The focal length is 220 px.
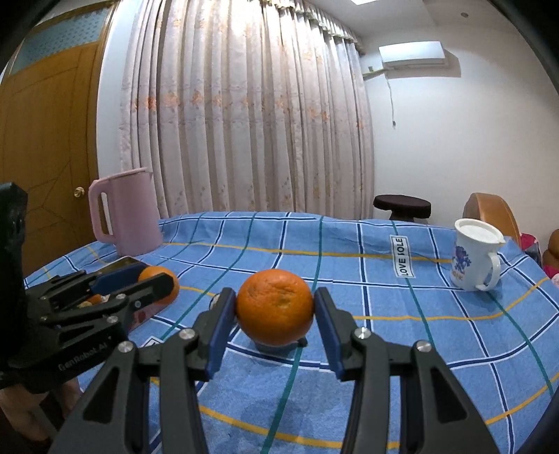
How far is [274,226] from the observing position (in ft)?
1.49

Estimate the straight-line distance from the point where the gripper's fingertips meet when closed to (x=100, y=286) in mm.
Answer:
143

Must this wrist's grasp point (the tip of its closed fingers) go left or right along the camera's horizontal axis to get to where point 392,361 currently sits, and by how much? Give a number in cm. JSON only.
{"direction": "right", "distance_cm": 4.3}

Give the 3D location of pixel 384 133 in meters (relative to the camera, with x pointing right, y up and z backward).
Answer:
(1.312, 1.242, -2.058)

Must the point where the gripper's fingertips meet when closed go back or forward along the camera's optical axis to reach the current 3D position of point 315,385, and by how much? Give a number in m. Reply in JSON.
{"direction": "forward", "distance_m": 0.024}

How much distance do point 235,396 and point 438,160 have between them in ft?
8.48

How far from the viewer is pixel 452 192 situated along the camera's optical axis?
1.67 meters

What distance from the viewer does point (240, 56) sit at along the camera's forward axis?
3.406 feet

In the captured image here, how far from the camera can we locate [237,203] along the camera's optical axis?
1.39 meters

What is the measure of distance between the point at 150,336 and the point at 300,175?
152.5 centimetres

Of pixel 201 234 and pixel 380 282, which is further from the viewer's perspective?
pixel 201 234

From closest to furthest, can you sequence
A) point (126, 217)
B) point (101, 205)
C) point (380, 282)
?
point (380, 282) < point (126, 217) < point (101, 205)

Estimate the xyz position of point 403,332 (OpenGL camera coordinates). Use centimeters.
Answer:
(14.7, -10.5, -19.2)

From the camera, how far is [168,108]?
90.0cm

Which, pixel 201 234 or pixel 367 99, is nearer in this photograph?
pixel 201 234

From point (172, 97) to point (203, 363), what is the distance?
4.198 ft

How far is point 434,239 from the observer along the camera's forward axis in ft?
1.08

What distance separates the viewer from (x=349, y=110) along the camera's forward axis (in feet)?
6.03

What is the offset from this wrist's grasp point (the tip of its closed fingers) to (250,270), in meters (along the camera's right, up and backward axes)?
(-0.040, -0.018, -0.239)

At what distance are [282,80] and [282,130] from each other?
41.4 cm

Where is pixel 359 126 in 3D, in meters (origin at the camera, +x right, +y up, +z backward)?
(0.948, 1.240, -1.978)

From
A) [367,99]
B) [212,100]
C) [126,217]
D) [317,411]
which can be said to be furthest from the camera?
[367,99]

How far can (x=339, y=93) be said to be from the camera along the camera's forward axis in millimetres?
1678

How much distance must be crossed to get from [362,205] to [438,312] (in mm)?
2270

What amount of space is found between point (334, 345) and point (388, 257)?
0.33m

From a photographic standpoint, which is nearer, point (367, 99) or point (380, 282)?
point (380, 282)

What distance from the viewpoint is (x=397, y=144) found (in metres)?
1.99
